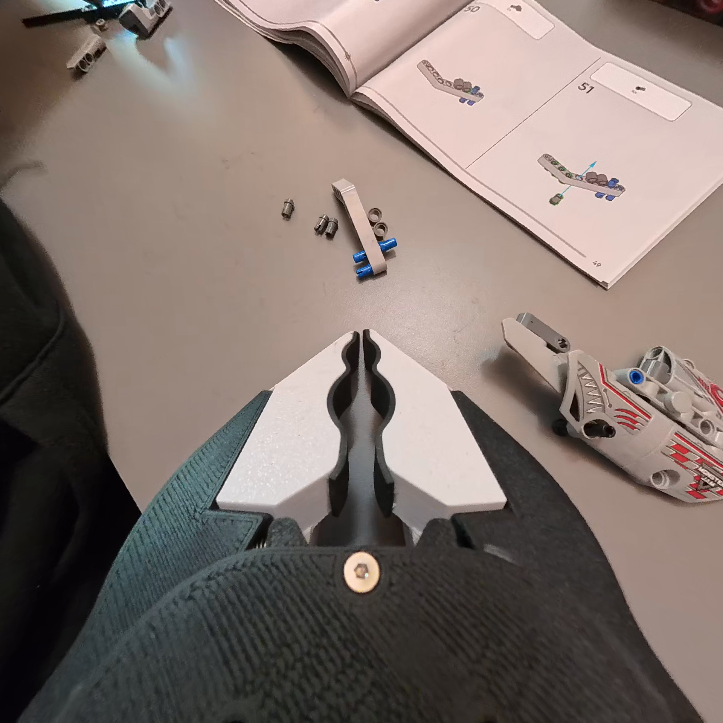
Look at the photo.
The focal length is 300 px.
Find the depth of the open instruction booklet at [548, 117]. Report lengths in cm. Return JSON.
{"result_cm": 17.6}

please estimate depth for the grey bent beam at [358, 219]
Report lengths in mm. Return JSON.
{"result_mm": 156}

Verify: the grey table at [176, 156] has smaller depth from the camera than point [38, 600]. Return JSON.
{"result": false}

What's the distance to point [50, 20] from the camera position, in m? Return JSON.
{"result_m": 0.261}

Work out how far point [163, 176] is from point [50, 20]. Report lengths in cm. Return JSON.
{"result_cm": 22.7}

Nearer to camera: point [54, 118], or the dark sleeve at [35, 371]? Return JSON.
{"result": "dark sleeve at [35, 371]"}

